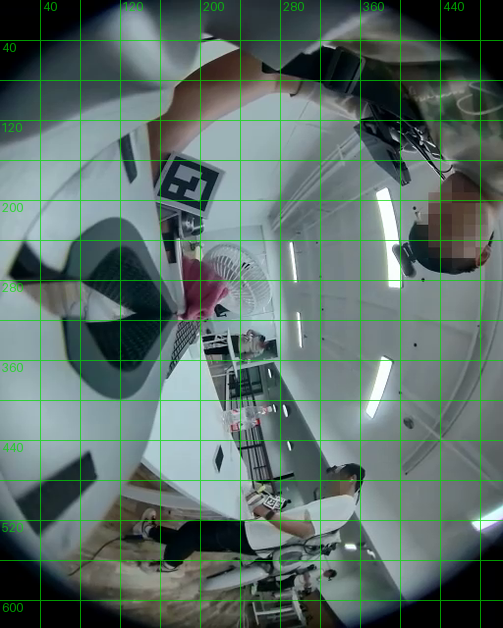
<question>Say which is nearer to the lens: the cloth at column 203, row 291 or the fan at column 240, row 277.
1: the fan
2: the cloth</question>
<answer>2</answer>
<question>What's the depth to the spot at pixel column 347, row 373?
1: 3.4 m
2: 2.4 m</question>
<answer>1</answer>
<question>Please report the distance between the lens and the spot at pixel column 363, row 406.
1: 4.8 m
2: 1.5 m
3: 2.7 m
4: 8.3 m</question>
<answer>3</answer>
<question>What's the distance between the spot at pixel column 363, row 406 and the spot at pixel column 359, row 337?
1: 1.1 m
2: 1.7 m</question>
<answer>2</answer>
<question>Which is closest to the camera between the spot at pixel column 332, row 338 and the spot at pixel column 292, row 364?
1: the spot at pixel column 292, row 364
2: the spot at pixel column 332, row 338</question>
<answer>2</answer>
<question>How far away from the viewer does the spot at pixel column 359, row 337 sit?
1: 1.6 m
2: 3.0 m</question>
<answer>2</answer>
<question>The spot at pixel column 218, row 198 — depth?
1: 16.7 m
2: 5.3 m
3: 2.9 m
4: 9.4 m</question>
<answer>3</answer>
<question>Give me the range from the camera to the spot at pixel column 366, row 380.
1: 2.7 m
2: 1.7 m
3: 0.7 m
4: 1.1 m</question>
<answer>1</answer>
